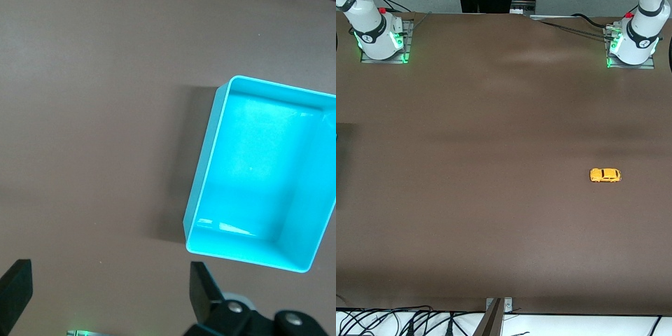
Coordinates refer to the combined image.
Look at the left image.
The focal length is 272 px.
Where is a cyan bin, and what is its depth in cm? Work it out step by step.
Location: (199, 190)
Edges: (252, 263), (289, 86)
Span in the image = √((289 - 252)² + (263 - 86)²) = 181 px
Actual span ≈ 31.9 cm
Depth = focal length × actual span / span in the image = 272 × 31.9 / 181 = 47.9 cm
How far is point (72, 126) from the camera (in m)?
0.56
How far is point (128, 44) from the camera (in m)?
0.52
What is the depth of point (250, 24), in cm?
50.8
